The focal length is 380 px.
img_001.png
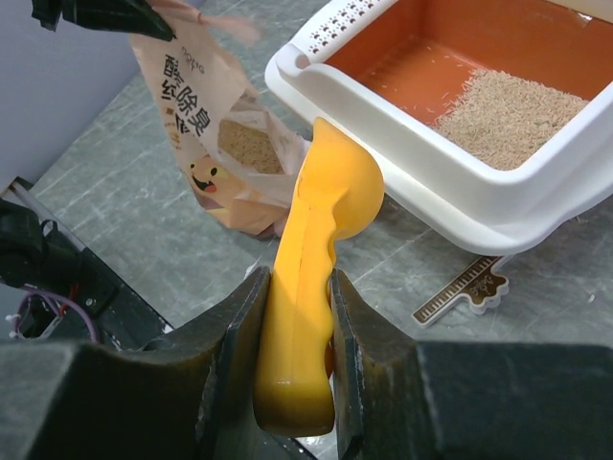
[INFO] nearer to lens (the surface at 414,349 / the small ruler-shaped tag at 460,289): The surface at 414,349.
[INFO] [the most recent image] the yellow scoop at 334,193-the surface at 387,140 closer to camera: The yellow scoop at 334,193.
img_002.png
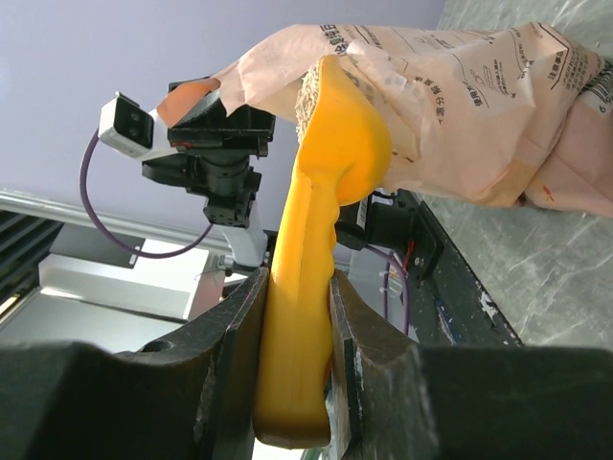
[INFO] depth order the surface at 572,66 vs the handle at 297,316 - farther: The surface at 572,66.
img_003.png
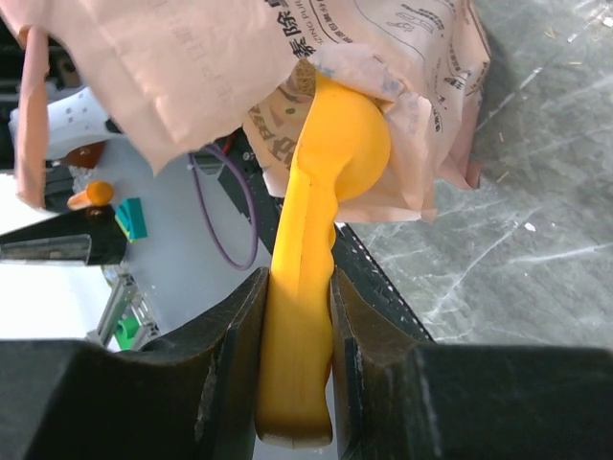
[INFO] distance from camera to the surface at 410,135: 18.5 centimetres.
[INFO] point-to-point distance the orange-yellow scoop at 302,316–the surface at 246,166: 38.3 centimetres.
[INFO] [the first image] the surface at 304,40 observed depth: 48.2 centimetres.
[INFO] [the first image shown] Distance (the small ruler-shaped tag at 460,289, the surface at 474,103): 24.9 centimetres.
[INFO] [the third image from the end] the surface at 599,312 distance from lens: 35.7 centimetres.
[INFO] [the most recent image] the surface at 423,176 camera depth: 19.0 centimetres.
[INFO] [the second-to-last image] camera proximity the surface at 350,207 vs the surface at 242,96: The surface at 242,96.
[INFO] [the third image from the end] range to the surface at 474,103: 48.5 centimetres.
